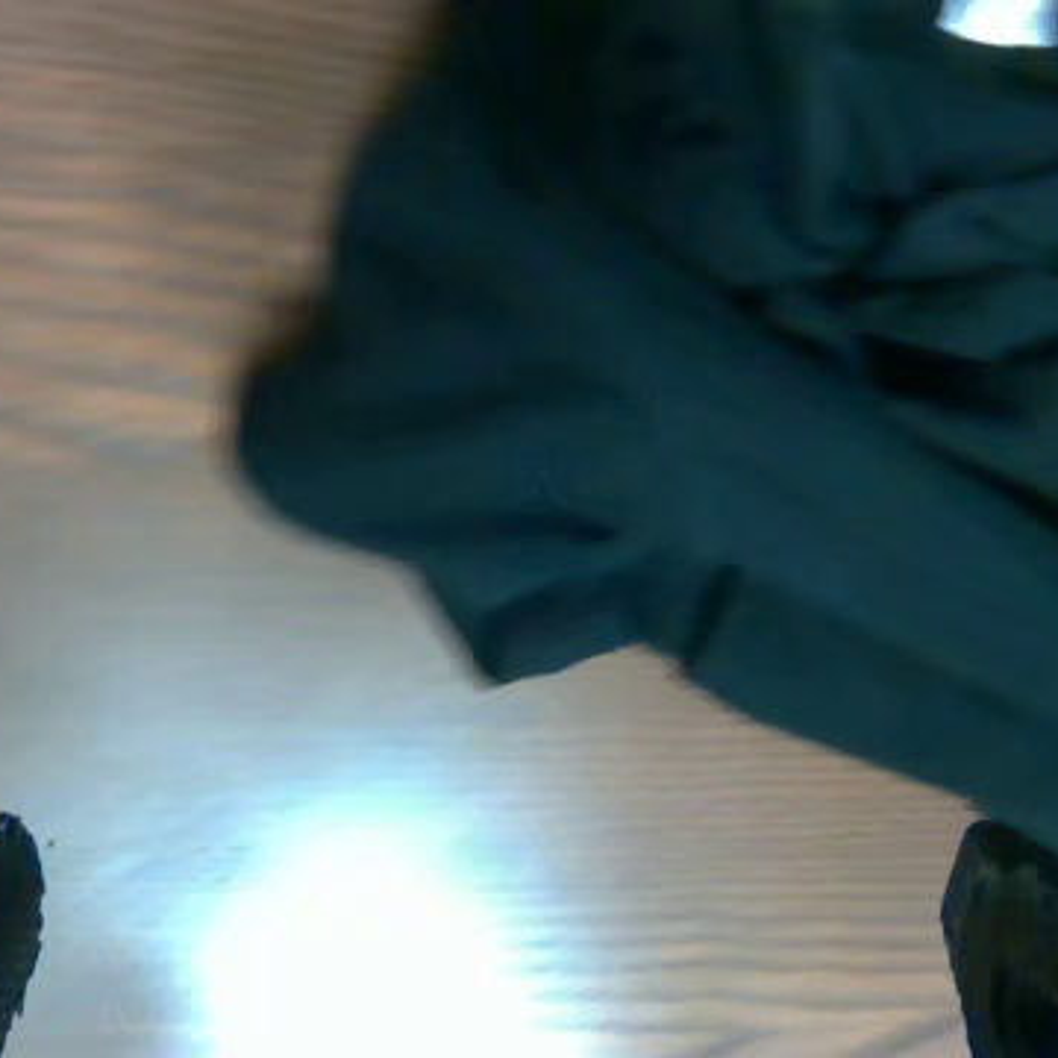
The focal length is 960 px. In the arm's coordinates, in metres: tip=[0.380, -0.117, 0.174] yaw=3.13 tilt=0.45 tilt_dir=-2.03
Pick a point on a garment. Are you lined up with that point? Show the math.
Garment: at (830, 377)
Where the gripper would land: (346, 612)
Offset right in the picture ≈ 0.142 m
Offset up in the picture ≈ 0.070 m
Picture right, in the arm's axes = (cos(yaw), sin(yaw)) = (cos(3.13), sin(3.13)) = (-1.000, 0.012)
Picture up, in the arm's axes = (-sin(yaw), cos(yaw)) = (-0.012, -1.000)
Move = offset right × picture right + offset up × picture up = 0.142 × (-1.000, 0.012) + 0.070 × (-0.012, -1.000) = (-0.143, -0.068) m
New position = tip + move = (0.380, -0.117) + (-0.143, -0.068) = (0.237, -0.185) m
Length of the move = √((-0.143)² + (-0.068)²) = 0.158 m
Lined up (within 0.02 m)? 0.158 ≥ 0.02, so no
